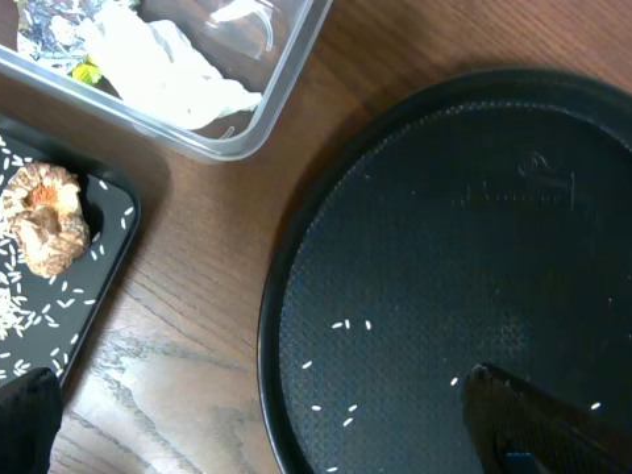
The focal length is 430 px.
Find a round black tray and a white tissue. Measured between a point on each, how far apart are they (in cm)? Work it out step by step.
Round black tray: pixel (481, 245), depth ≈ 29.1 cm
White tissue: pixel (171, 86), depth ≈ 24.5 cm
Gap across the image ≈ 22.2 cm
Depth gap = 29.1 - 24.5 = 4.6 cm
Distance = √(gap across the image² + depth gap²) = √(22.2² + 4.6²) = 22.7 cm
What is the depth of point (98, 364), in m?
0.263
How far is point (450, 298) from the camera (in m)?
0.288
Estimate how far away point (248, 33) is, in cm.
27.2
